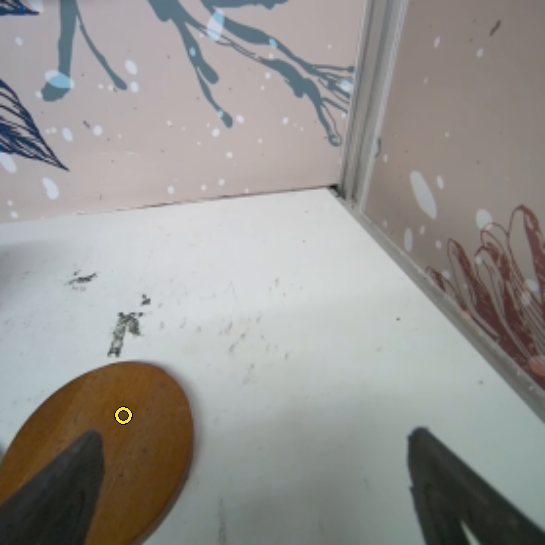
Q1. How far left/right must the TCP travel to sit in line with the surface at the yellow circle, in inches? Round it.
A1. Left by 3 in

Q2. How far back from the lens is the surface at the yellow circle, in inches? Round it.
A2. Around 8 in

